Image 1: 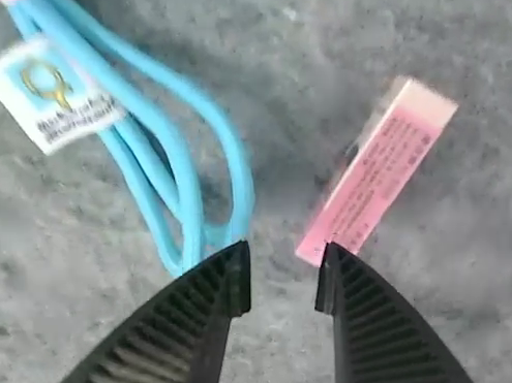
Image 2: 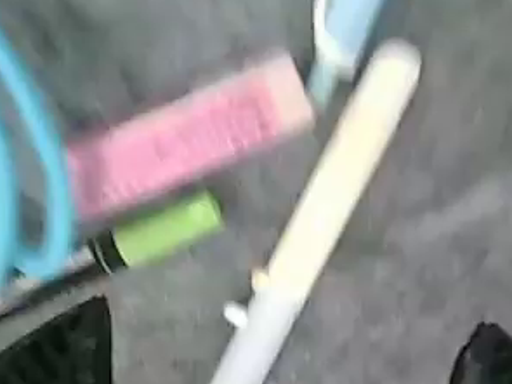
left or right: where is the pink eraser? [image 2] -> Left
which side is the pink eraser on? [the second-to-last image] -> Right
